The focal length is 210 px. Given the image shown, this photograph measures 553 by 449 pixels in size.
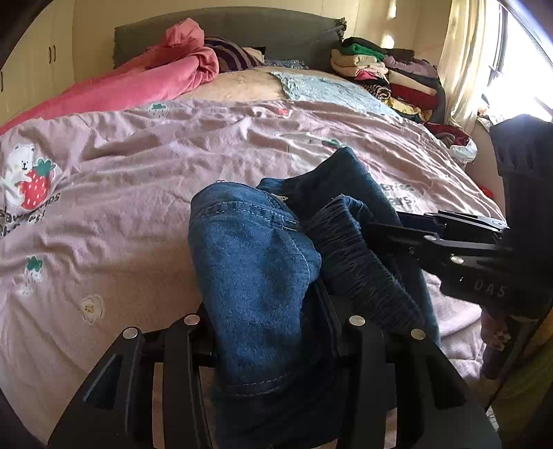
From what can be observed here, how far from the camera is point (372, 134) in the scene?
0.45m

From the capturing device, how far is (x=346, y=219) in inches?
5.09

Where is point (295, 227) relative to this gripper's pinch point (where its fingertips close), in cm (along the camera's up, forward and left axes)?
(3.5, 0.1, -1.3)

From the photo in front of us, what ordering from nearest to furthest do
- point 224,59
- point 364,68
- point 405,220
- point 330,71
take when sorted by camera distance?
point 405,220 < point 224,59 < point 364,68 < point 330,71

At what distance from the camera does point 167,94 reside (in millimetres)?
529

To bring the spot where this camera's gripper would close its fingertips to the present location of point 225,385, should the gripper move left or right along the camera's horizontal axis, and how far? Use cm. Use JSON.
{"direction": "left", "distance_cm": 1.9}

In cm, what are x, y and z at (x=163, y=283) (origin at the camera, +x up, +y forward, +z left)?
(-4.9, 16.5, 9.8)

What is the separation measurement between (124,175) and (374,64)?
1799 millimetres

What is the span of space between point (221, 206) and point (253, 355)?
0.08 metres

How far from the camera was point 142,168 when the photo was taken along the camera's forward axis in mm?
250

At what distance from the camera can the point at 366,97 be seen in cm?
85.4

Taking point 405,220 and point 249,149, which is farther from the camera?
point 249,149

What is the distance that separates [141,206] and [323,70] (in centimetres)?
202.7

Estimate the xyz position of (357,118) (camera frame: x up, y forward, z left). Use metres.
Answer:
(0.293, 0.488, -0.222)

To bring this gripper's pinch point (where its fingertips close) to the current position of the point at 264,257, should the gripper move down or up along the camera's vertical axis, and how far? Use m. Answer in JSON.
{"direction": "up", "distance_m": 0.020}

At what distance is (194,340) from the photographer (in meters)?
0.07

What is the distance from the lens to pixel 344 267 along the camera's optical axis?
0.12 meters

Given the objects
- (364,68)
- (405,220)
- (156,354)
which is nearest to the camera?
(156,354)

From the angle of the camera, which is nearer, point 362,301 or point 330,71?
point 362,301

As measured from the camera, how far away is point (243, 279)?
0.09 meters

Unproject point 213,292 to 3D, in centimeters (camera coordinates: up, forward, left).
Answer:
(-2.7, 8.4, 2.6)

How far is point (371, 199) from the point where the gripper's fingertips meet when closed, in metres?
0.10

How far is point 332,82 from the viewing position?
101.5 cm

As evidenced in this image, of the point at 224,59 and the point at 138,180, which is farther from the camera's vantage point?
the point at 224,59

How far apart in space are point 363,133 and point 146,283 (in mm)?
464

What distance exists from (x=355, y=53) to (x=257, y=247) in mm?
1845

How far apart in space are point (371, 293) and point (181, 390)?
0.10 m
